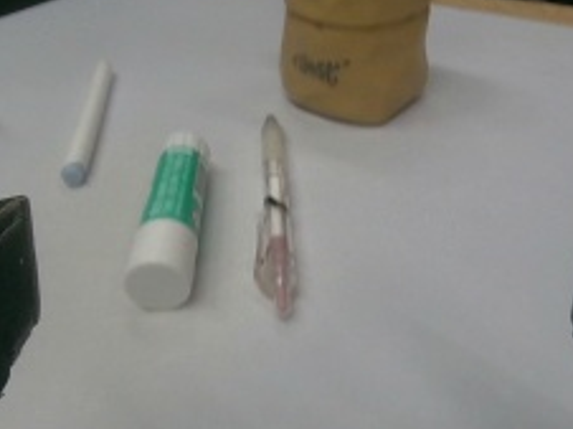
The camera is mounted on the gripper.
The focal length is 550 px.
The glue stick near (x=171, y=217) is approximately two centimetres in width.
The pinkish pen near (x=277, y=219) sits twenty-five centimetres from the camera.
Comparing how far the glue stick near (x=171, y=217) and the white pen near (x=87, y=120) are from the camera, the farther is the white pen.
